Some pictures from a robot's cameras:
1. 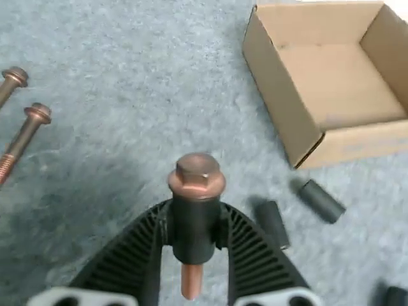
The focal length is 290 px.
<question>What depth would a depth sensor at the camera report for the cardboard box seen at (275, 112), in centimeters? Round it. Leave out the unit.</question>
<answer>26</answer>
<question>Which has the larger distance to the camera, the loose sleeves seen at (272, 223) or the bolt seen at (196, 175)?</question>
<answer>loose sleeves</answer>
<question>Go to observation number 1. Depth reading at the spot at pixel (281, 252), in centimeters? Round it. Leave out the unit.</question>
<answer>9</answer>
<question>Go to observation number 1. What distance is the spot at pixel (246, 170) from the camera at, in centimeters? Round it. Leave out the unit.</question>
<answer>24</answer>
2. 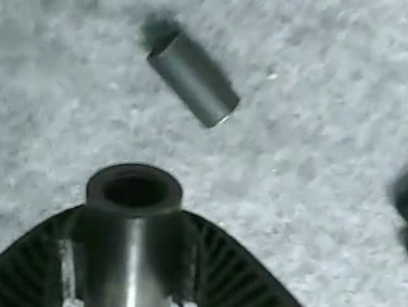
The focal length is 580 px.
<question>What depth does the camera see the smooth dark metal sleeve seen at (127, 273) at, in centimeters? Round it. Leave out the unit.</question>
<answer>11</answer>
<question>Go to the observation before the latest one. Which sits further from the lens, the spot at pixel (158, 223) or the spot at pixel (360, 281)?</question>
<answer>spot at pixel (360, 281)</answer>
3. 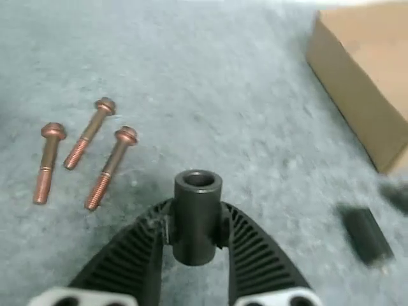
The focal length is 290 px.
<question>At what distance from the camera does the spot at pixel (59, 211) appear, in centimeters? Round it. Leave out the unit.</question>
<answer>22</answer>
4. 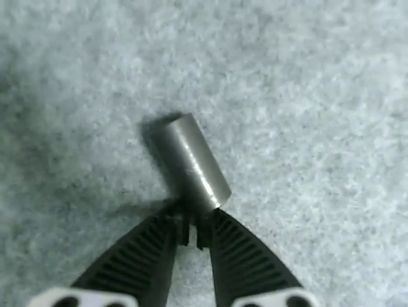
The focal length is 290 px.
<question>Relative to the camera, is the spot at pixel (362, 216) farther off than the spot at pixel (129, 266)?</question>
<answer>Yes.</answer>
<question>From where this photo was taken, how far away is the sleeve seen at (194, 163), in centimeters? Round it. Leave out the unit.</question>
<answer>10</answer>
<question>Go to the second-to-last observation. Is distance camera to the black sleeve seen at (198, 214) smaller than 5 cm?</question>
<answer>No.</answer>
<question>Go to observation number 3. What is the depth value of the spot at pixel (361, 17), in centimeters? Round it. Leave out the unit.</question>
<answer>28</answer>
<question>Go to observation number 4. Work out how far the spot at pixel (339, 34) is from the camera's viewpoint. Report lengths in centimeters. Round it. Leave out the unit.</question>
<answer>10</answer>
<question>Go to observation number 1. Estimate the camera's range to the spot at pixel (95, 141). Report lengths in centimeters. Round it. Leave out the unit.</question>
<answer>23</answer>
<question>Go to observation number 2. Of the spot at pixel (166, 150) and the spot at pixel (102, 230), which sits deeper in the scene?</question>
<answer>spot at pixel (166, 150)</answer>
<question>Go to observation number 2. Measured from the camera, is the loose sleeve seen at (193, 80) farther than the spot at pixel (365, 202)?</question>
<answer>No.</answer>
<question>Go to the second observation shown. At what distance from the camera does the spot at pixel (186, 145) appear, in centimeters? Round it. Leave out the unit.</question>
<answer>23</answer>
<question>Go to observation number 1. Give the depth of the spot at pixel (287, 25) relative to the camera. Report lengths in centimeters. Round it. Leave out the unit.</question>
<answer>30</answer>
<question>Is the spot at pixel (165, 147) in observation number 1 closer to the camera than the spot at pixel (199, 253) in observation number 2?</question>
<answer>No.</answer>
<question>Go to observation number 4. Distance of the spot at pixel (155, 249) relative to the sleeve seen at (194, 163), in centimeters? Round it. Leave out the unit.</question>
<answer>3</answer>
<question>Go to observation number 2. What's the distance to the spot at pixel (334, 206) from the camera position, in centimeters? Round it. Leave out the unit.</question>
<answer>24</answer>
